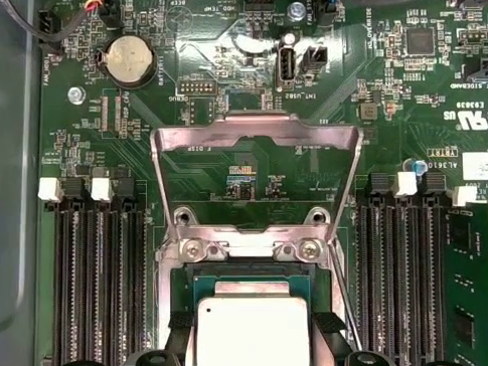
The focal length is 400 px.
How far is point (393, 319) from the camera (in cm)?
15.8
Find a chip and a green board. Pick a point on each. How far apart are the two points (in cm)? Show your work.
Chip: pixel (421, 43), depth ≈ 16.7 cm
Green board: pixel (391, 80), depth ≈ 16.7 cm
Gap across the image ≈ 2.0 cm
Depth gap = 16.7 − 16.7 = 0.0 cm
Distance = √(gap across the image² + depth gap²) = √(2.0² + 0.0²) = 2.0 cm
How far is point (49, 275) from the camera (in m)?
0.164
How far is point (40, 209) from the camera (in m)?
0.167
